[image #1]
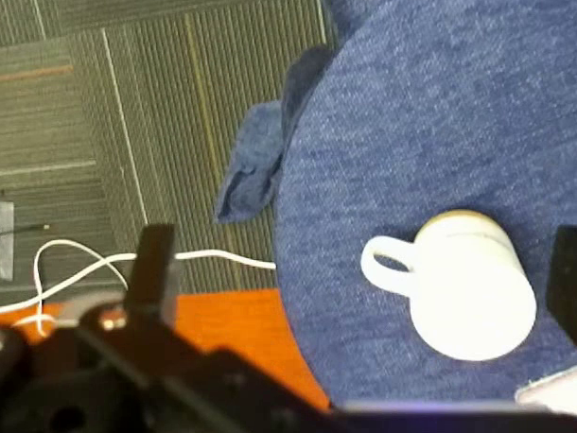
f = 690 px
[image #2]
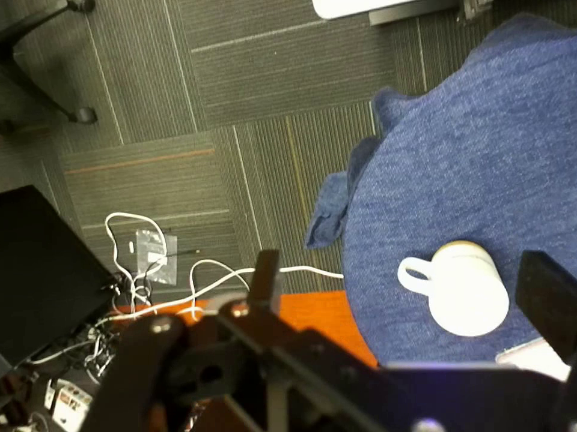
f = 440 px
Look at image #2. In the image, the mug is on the right.
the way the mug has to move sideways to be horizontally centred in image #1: left.
